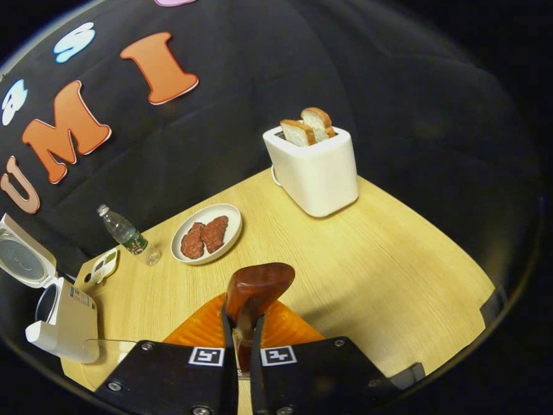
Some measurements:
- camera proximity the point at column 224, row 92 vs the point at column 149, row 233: point at column 224, row 92
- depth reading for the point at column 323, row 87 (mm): 561
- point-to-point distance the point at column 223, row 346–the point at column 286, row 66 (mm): 713
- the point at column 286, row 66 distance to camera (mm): 485
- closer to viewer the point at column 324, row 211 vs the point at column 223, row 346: point at column 223, row 346
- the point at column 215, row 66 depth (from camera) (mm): 420
